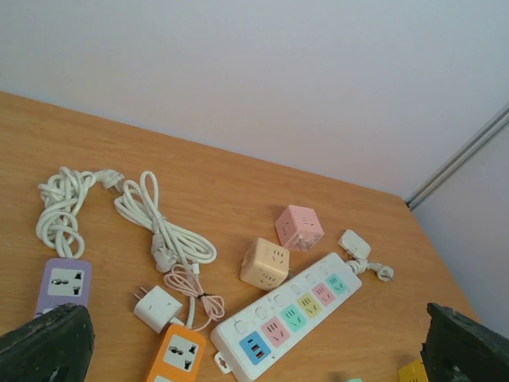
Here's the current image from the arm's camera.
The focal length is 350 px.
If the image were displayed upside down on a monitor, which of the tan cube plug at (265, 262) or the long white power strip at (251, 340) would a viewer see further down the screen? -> The tan cube plug.
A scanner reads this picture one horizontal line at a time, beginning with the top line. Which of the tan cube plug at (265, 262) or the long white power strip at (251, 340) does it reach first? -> The tan cube plug.
